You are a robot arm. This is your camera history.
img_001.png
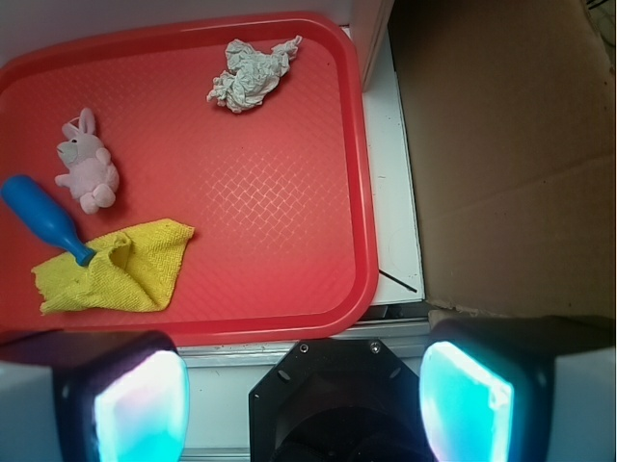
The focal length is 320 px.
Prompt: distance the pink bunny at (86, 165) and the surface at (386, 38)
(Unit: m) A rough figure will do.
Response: approximately 0.31 m

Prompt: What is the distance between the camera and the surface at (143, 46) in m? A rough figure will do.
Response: approximately 0.31 m

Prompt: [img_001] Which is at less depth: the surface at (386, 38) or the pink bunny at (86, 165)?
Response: the pink bunny at (86, 165)

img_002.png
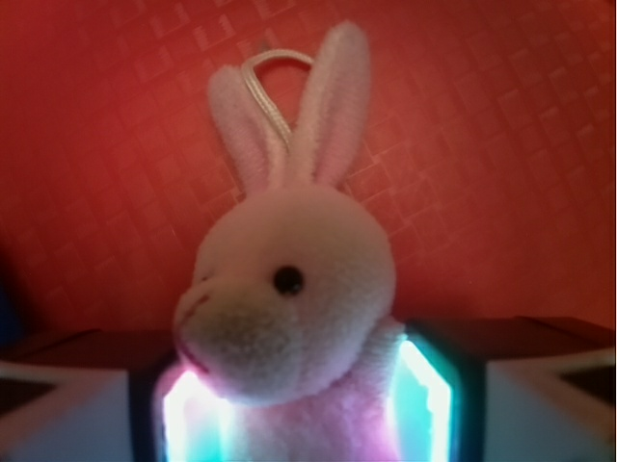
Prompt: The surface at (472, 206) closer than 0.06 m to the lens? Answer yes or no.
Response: no

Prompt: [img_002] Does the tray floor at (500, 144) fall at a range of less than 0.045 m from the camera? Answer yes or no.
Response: no

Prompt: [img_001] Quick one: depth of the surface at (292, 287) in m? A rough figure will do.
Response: approximately 0.28 m

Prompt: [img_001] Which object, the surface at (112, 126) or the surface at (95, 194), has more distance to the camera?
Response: the surface at (112, 126)

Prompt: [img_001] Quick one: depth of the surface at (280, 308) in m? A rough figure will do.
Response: approximately 0.28 m

